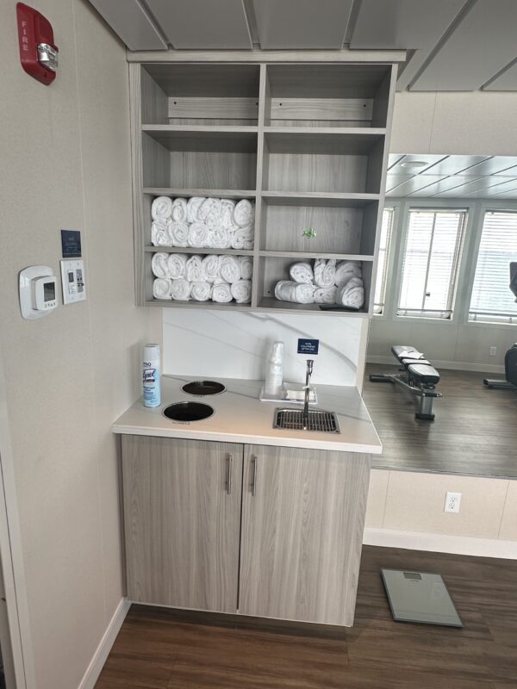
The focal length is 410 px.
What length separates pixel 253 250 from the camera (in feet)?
5.69

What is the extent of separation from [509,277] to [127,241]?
16.7ft

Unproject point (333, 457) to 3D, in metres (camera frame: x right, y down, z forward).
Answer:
(0.28, 0.43, 1.57)

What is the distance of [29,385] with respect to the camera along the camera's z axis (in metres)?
1.08

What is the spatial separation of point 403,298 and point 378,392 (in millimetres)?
1853

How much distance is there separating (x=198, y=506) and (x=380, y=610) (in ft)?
3.40

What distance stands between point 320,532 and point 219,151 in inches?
68.9

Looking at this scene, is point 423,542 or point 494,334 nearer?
point 423,542

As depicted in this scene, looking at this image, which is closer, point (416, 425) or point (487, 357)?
point (416, 425)

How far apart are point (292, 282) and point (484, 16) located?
1129mm

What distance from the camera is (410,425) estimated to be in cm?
338

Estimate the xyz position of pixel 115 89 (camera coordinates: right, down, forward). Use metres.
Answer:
(-0.52, -0.93, 1.50)

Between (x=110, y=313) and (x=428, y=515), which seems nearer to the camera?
(x=110, y=313)

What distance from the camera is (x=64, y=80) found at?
117cm

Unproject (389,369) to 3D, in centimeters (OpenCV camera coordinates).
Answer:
(172, 33, 538)

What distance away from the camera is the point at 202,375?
222 centimetres

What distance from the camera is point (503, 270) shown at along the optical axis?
5430 millimetres

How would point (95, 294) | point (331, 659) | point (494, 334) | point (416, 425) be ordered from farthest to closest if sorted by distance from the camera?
point (494, 334) → point (416, 425) → point (331, 659) → point (95, 294)

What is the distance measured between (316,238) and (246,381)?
2.66 feet

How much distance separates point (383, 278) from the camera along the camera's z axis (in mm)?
5602

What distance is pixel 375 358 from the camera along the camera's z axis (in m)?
5.76

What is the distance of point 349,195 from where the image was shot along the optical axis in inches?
64.9

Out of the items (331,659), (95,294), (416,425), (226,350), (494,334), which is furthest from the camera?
(494,334)
